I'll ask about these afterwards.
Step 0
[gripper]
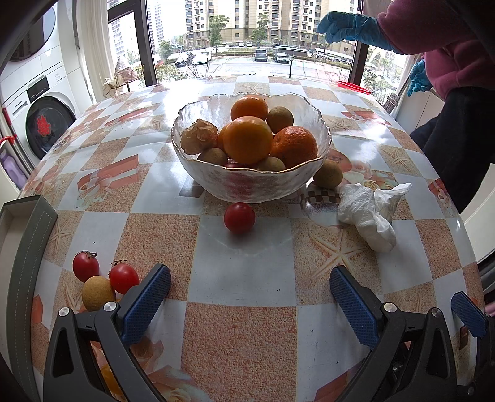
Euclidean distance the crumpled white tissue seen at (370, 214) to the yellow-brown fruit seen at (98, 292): 17.8 centimetres
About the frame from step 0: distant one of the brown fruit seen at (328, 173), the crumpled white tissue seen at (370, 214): the brown fruit
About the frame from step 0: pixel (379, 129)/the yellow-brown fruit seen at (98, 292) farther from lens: pixel (379, 129)
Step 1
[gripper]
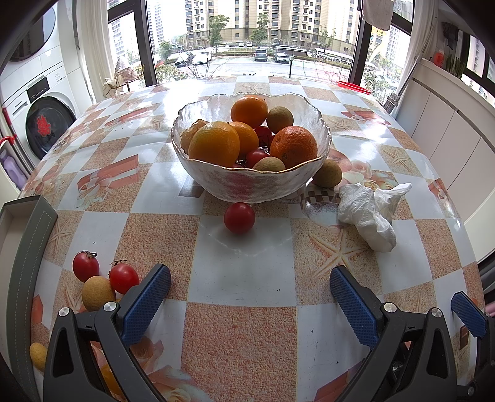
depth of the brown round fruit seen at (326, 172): 14.3 centimetres
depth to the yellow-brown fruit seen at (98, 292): 8.0 centimetres
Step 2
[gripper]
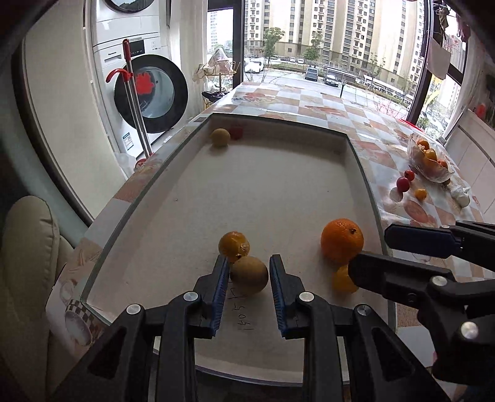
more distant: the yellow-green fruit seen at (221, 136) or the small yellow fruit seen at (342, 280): the yellow-green fruit
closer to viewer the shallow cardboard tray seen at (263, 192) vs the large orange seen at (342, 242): the large orange
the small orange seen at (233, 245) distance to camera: 12.9 centimetres
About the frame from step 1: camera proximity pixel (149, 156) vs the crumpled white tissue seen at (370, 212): the crumpled white tissue seen at (370, 212)
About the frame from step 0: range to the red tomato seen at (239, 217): 11.9 centimetres
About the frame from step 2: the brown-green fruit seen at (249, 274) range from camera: 11.1 centimetres
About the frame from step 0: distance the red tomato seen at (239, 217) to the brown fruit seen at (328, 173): 8.2 centimetres
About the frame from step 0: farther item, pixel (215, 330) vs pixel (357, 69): pixel (357, 69)
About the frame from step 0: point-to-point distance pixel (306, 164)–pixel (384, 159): 16.3 centimetres
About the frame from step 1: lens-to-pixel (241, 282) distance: 11.1 centimetres
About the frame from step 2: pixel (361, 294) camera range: 12.7 centimetres
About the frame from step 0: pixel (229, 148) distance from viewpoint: 13.6 centimetres
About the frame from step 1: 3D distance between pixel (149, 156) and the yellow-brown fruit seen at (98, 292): 15.2 centimetres
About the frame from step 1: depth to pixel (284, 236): 13.0 centimetres
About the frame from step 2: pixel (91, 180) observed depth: 57.0 centimetres
